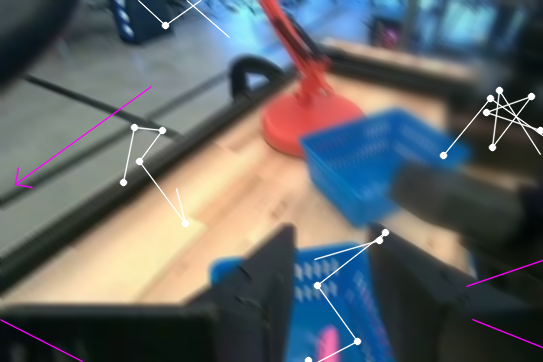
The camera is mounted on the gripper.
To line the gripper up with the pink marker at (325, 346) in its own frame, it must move 13.3cm down.
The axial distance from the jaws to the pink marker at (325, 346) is 8.2cm.
